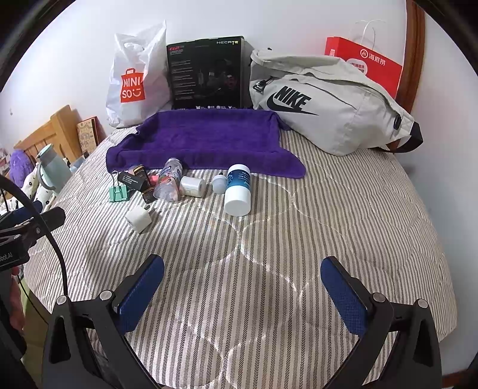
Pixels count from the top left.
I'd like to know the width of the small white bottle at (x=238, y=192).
3.2 cm
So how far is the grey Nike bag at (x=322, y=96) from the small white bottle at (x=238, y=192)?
27.2 cm
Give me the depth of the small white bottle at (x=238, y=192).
24.1 cm
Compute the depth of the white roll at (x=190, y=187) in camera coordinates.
26.3 cm
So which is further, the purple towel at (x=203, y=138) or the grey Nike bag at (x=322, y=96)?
the purple towel
